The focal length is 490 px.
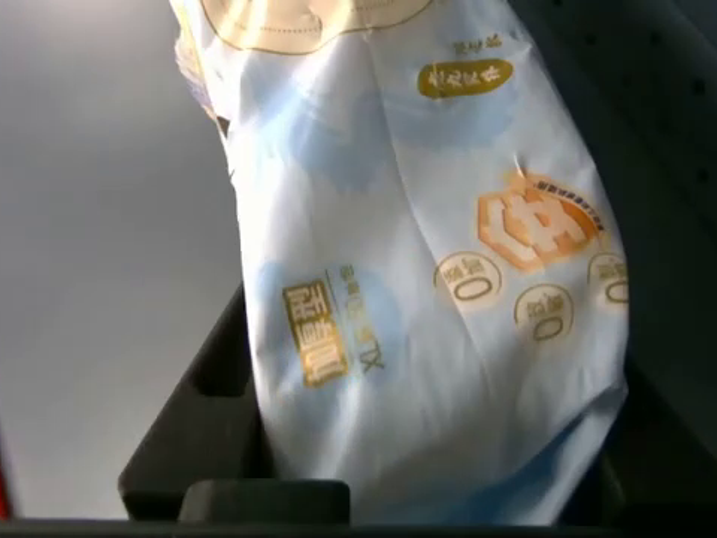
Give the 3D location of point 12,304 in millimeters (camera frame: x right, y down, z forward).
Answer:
(-143, 15, 205)

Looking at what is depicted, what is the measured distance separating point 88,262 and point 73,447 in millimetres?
74

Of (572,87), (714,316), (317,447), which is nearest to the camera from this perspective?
(317,447)

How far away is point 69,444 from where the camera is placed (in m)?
0.187

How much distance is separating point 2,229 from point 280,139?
191 mm

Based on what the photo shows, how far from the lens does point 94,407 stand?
191 mm

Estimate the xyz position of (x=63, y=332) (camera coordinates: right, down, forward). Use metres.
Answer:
(-0.119, 0.026, 0.200)

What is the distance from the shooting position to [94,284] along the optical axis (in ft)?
0.673

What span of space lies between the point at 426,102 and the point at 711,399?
170mm

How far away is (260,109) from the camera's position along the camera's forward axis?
9.2cm

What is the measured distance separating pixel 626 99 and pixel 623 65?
14 millimetres

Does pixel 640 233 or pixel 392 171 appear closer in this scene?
pixel 392 171

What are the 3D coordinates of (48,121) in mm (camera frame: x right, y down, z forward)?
(-144, -68, 231)

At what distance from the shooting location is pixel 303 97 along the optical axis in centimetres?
8.7

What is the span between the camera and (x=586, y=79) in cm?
22.5

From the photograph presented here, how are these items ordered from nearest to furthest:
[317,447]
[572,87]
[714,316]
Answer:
[317,447] < [714,316] < [572,87]

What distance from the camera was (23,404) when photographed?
0.193 meters

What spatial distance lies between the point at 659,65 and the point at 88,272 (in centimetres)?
24.0

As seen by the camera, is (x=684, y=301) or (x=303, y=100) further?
(x=684, y=301)

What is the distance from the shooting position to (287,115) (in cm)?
8.8

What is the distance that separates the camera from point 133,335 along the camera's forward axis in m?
0.198

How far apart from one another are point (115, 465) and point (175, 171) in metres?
0.121

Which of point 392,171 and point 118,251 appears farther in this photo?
point 118,251
